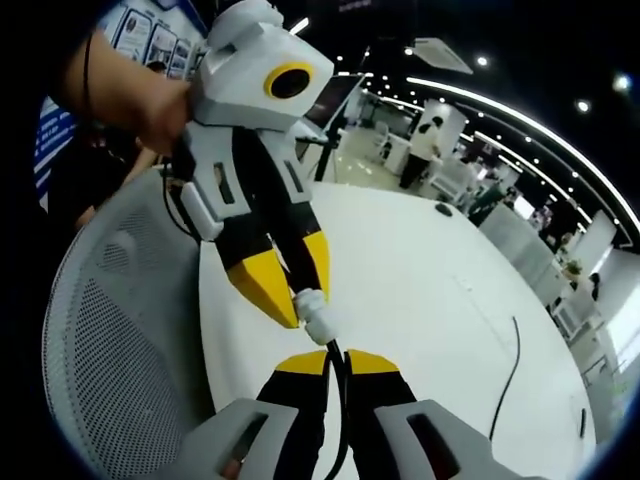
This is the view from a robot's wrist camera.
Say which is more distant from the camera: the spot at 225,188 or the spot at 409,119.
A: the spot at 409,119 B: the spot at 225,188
A
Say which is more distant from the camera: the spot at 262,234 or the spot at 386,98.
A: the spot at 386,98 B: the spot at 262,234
A
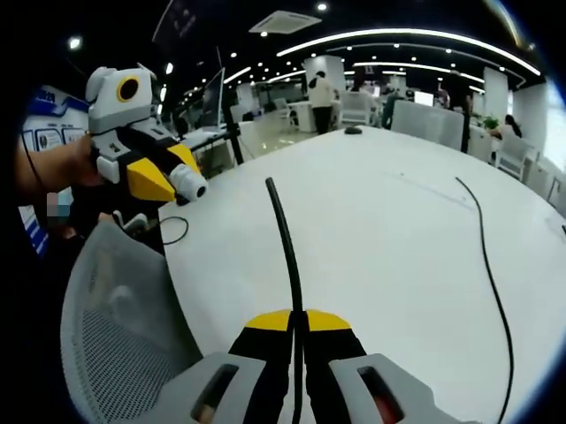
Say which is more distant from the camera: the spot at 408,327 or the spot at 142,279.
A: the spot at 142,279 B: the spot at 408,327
A
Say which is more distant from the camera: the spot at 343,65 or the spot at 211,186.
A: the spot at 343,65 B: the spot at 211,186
A
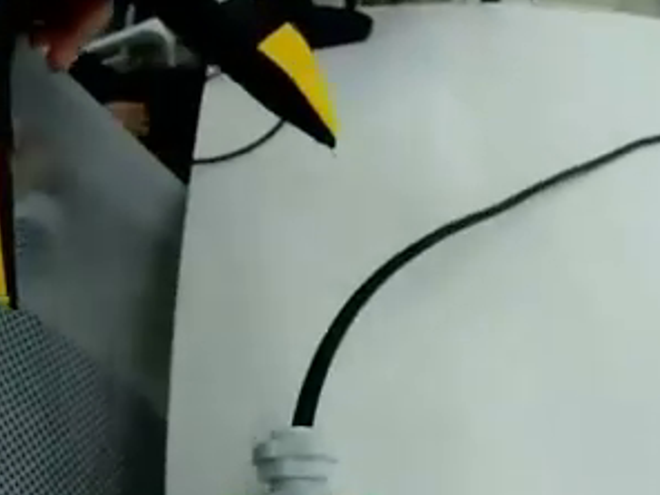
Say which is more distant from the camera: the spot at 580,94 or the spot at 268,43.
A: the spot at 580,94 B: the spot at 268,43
A
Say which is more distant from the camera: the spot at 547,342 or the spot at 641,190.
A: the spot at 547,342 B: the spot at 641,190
B
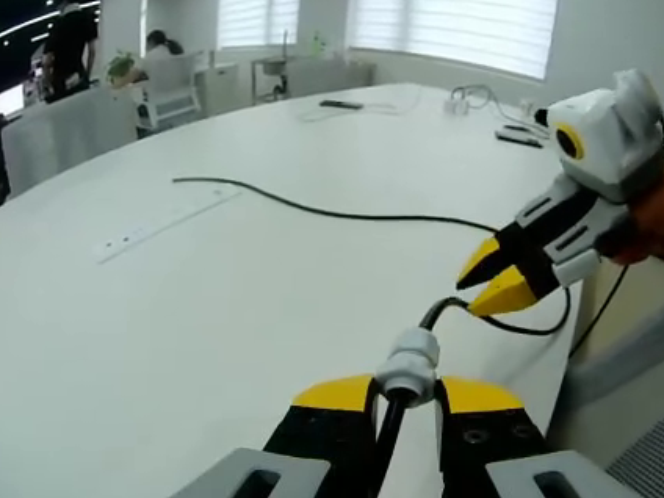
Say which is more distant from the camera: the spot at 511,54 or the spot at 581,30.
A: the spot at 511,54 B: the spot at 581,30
A
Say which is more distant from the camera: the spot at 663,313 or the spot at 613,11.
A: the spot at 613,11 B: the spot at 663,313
A
